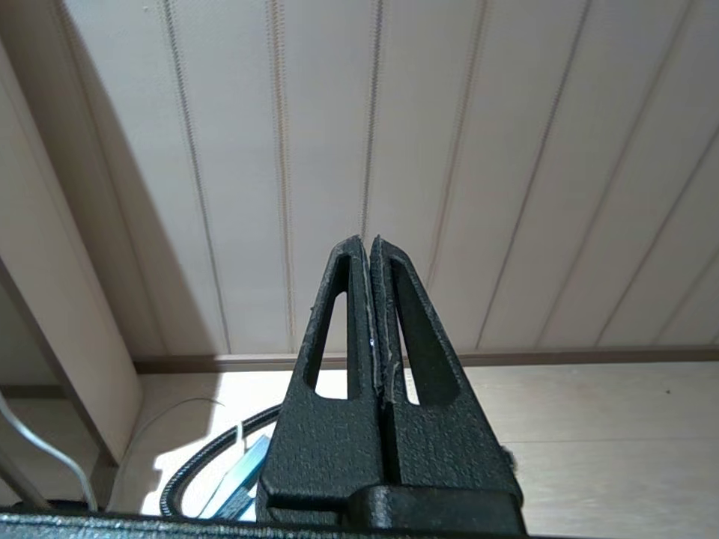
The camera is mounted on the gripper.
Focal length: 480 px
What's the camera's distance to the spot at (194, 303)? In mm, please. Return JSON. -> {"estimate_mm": 818}
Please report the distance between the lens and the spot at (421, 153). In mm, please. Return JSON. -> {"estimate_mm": 638}
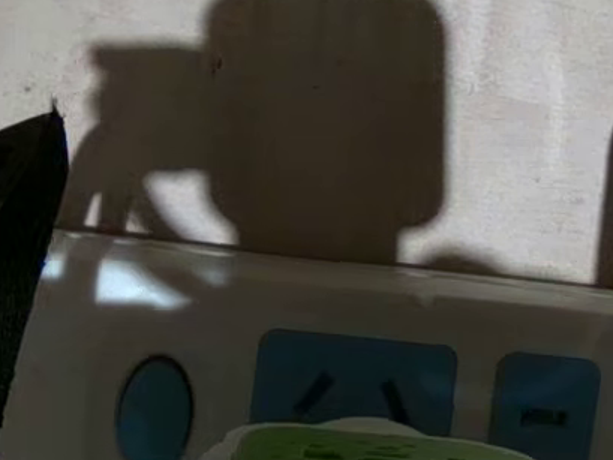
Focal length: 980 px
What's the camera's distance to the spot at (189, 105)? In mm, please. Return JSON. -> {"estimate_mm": 189}
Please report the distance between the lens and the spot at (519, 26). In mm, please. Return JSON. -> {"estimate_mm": 186}
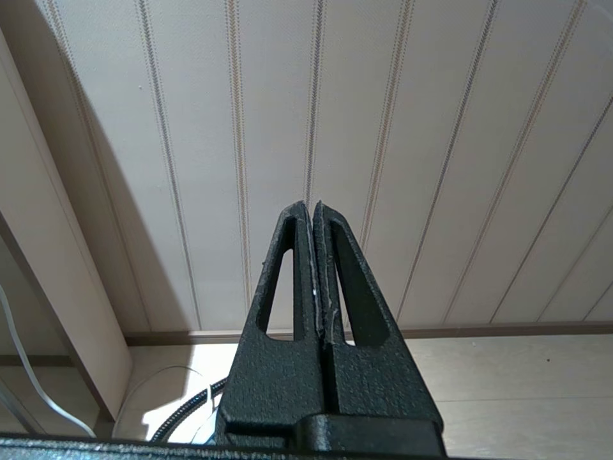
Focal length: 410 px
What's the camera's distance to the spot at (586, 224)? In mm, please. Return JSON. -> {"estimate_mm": 788}
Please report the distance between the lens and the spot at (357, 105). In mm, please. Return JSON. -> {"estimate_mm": 618}
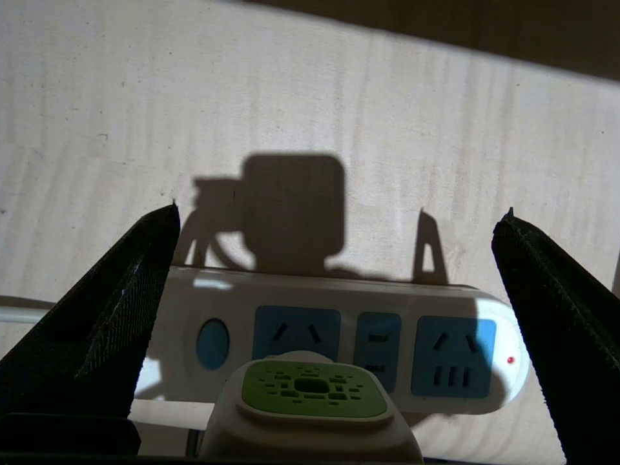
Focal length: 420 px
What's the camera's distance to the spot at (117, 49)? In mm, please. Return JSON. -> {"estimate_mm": 181}
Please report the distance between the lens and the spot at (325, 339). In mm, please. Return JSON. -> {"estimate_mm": 169}
